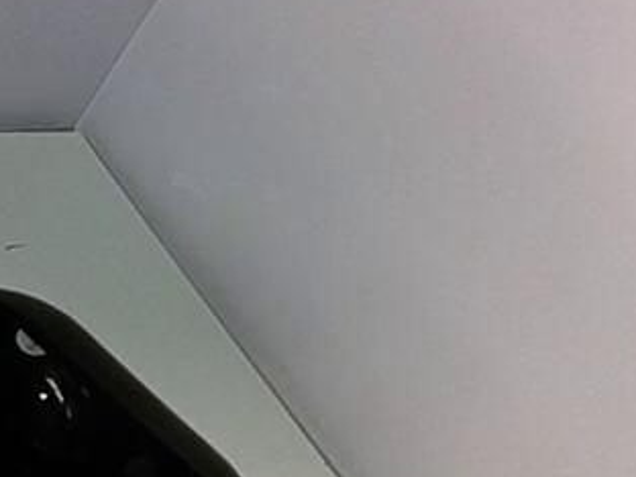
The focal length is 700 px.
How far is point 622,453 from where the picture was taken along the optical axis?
57.4 cm

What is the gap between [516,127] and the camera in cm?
58.8

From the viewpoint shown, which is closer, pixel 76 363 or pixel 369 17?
pixel 76 363

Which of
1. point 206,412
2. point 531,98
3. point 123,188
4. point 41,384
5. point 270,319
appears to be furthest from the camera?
point 123,188

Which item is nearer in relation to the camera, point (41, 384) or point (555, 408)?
point (41, 384)

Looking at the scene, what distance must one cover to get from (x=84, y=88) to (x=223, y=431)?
429 mm

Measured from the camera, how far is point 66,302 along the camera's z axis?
592 millimetres

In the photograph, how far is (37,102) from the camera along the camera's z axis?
0.730m

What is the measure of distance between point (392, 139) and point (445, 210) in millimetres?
82

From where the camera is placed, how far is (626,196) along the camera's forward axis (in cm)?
55.3

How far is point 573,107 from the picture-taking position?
56.3 centimetres

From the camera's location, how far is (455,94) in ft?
1.998

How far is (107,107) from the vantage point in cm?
79.5

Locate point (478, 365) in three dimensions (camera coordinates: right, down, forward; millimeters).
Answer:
(149, 116, 629)

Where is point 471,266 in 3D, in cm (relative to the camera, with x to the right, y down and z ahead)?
(13.9, 2.5, 62.2)

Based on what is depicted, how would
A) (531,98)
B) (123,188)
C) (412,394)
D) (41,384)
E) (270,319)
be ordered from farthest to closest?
(123,188) → (270,319) → (412,394) → (531,98) → (41,384)

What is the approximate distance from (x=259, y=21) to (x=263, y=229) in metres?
0.213

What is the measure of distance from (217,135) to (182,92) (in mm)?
65

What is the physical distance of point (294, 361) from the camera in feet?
2.356

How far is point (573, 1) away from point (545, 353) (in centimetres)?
30.1

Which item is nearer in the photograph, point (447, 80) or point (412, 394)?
point (447, 80)

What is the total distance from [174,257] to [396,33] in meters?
0.348

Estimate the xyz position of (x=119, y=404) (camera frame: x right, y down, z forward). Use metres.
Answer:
(-0.027, 0.024, 0.093)
